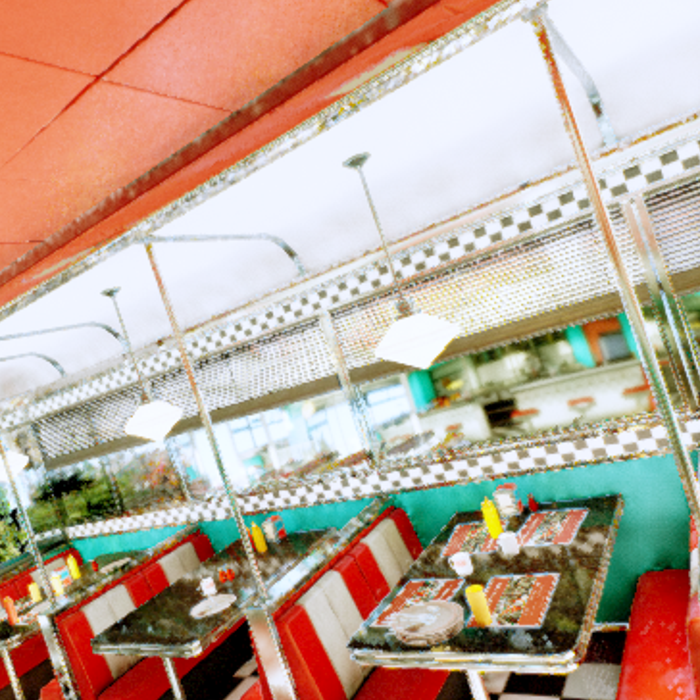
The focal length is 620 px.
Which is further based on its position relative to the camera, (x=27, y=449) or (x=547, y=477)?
(x=27, y=449)

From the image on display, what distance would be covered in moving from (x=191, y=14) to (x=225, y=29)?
6.1 inches

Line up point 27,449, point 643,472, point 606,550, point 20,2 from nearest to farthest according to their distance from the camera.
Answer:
point 20,2 < point 606,550 < point 643,472 < point 27,449

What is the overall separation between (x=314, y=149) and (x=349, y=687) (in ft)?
9.00

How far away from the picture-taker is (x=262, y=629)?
3085mm

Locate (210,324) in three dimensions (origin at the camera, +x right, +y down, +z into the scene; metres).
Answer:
(-1.15, -0.20, 4.87)

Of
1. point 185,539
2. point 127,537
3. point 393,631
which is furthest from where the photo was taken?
point 127,537

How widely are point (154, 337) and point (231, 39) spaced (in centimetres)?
372

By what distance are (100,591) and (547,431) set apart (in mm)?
3402

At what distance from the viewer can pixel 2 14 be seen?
1.35 meters

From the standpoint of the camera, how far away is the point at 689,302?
11.8 feet

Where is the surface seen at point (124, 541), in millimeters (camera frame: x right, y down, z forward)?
(-2344, 1981, 5997)

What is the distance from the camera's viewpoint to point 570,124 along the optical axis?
2.21m

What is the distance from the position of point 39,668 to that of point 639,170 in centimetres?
614

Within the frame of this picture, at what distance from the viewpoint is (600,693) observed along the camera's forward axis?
354cm

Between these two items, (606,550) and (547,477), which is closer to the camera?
(606,550)

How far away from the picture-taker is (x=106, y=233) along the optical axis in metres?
2.71

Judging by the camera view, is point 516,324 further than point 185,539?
No

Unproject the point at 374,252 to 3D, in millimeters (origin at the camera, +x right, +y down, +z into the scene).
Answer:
(127, -631, 4152)

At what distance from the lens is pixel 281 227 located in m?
4.10

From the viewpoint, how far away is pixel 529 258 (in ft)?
12.6

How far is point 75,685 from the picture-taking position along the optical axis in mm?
4035

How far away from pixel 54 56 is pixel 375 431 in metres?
3.41
